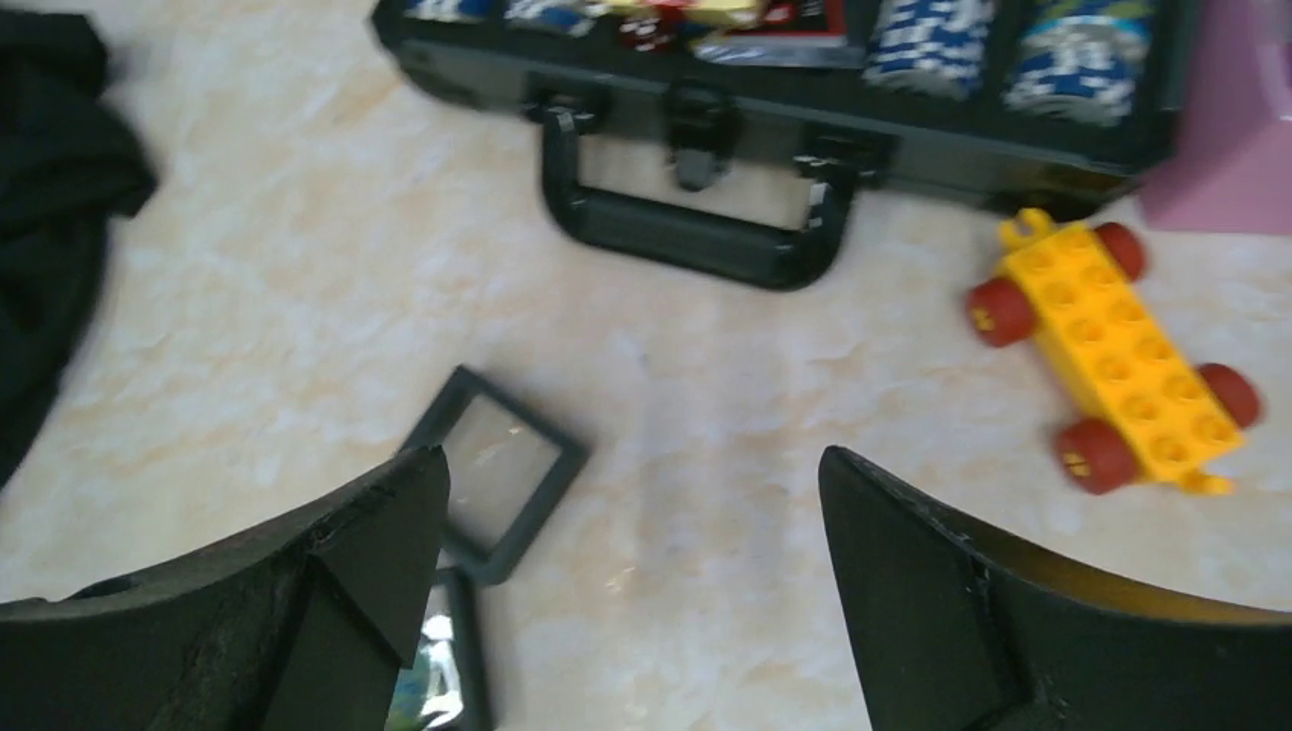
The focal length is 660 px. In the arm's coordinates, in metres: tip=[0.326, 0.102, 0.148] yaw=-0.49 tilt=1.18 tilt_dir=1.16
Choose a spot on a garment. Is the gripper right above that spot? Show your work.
Garment: pixel (78, 178)
Spot straight below the gripper: (692, 515)
Offset right in the image ≈ -0.321 m
Offset up in the image ≈ 0.175 m
Image right, in the arm's axes = (cos(yaw), sin(yaw)) = (cos(-0.49), sin(-0.49)) = (0.882, -0.471)
Image up, in the arm's axes = (-sin(yaw), cos(yaw)) = (0.471, 0.882)
Move = offset right · image right + offset up · image up = -0.321 · (0.882, -0.471) + 0.175 · (0.471, 0.882) = (-0.201, 0.306) m
Goal = tip + move = (0.326, 0.102) + (-0.201, 0.306) = (0.125, 0.408) m
Length of the move = √((-0.201)² + 0.306²) = 0.366 m
Lined up (within 0.02 m)? 0.366 ≥ 0.02, so no
